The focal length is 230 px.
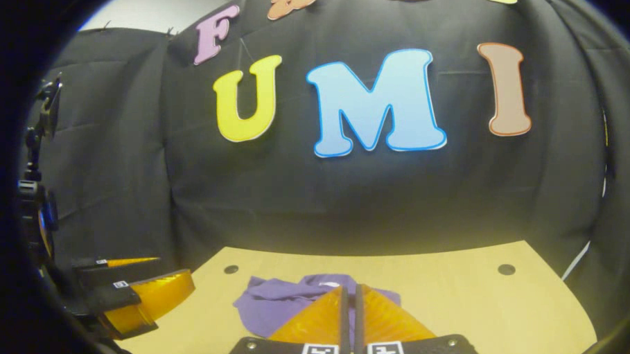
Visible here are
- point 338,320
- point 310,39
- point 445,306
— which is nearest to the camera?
point 338,320

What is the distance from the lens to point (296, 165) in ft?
2.145

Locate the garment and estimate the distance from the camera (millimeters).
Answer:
(273,305), 468 millimeters

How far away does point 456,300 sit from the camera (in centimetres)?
35.1

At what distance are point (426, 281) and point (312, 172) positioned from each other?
18.15 inches

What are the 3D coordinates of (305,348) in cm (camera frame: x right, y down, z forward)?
(-0.7, 7.3, 6.0)

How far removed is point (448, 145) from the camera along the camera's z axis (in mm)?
483

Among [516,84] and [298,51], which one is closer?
[516,84]

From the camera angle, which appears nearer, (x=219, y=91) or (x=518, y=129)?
(x=518, y=129)

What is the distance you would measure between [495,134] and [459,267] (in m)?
0.427

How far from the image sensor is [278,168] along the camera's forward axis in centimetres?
68.2

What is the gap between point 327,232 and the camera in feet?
2.171

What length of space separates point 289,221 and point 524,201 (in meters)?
0.751

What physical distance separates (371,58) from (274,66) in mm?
317

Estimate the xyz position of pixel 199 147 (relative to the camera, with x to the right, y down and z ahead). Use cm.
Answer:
(-45.1, -13.3, 78.1)

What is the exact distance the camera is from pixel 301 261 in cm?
67.7

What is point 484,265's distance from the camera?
429mm

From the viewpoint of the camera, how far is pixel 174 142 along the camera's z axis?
82.9 cm
